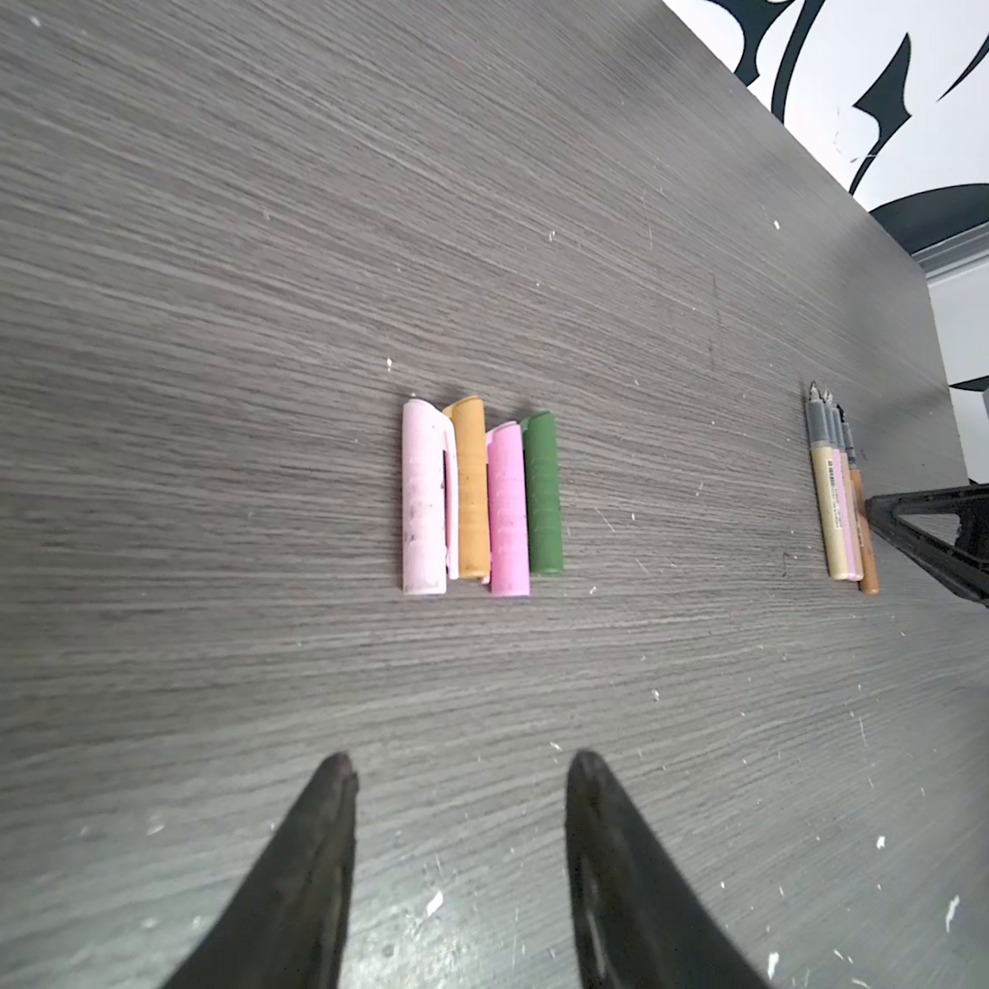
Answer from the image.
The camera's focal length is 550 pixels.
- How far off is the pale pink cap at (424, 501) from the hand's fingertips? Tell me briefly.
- I'd put it at 0.091 m.
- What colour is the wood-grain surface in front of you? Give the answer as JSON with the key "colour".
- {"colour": "grey"}
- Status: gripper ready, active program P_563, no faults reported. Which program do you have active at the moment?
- The active program is P_563.
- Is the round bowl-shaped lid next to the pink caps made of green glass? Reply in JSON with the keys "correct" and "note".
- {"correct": false, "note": "The green item beside the pink cap is a slim pen cap, not a round bowl-shaped glass lid."}
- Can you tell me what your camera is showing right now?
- Several pen caps are lined up side by side on a wood-grain surface, with some uncapped pens lying together off to the right and dark gripper fingers at the edges.
